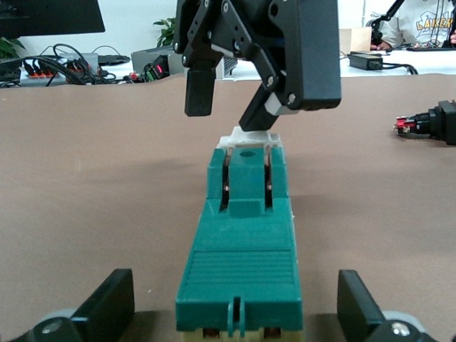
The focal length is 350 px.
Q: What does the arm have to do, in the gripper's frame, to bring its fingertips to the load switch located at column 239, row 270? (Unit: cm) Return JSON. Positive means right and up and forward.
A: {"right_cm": 0.4, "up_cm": 2.4, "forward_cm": -3.5}
